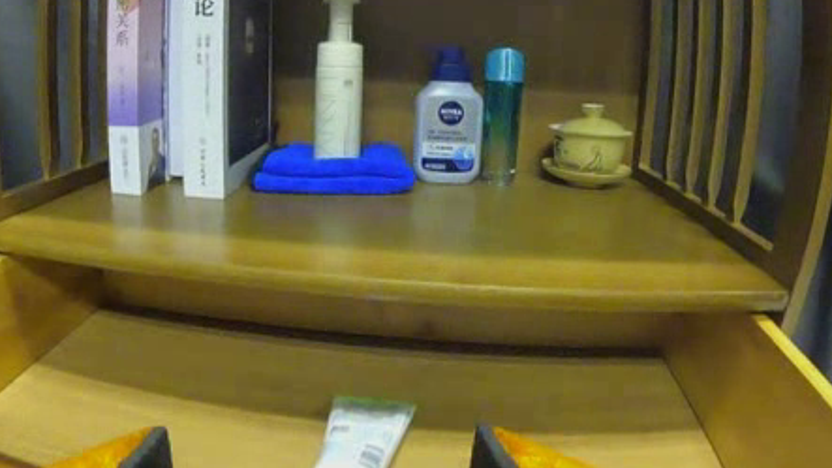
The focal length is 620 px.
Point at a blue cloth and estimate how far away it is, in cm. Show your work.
Pixel: (293, 173)
Opposite edges: (260, 169), (410, 169)
Apparent size = 410 - 260 = 150 px
Real size ≈ 12.5 cm
Distance from the camera = focal length * real size / apparent size = 620 * 12.5 / 150 = 51.7 cm
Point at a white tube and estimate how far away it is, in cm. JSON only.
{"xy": [369, 421], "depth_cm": 34.1}
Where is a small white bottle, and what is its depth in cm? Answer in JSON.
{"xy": [444, 102], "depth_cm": 53.2}
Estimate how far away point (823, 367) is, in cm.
76.9
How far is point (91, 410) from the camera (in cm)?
35.3
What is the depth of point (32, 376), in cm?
38.4
